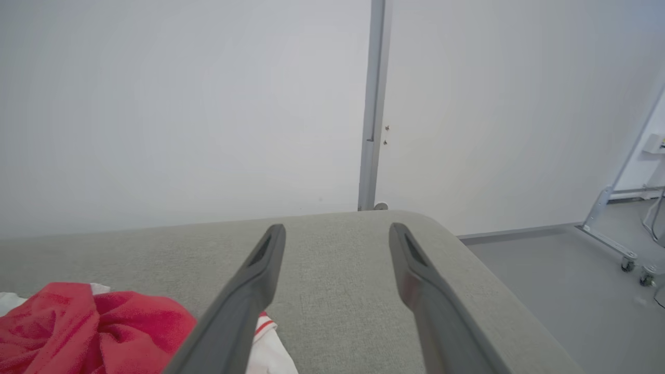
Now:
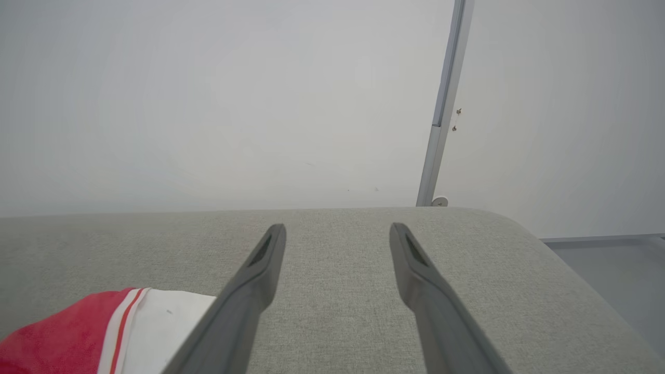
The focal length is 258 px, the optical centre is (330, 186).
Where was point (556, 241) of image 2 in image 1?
[481, 236]
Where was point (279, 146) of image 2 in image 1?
[226, 163]
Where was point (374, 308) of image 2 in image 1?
[300, 295]
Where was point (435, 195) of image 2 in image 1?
[376, 201]
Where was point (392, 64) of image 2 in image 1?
[324, 89]
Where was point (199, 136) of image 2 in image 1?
[147, 156]
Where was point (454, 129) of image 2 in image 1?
[385, 143]
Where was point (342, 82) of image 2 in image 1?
[281, 105]
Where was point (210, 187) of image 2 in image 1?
[159, 204]
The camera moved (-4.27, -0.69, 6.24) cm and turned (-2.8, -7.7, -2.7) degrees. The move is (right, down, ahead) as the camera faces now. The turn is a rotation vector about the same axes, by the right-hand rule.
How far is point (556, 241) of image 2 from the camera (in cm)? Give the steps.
In image 1: (481, 236)
Lens distortion: too large to triangulate
Depth by eye ≈ 79.9 cm
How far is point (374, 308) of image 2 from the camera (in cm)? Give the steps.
In image 1: (300, 295)
Lens distortion: small
With the camera's turn undone = (300, 295) rotated by (2.8, 7.7, 2.7) degrees = (330, 279)
Parallax in x = 330 - 374 = -44 px
Pixels from centre = 330 - 330 = 0 px
Depth = (focal length * move right - pixels from centre * move ahead) / parallax = (258 * (-4.27) - 0 * 6.24) / (-44) = (-1101.66 - 0) / (-44) = -1101.66 / (-44) = 25.0 cm
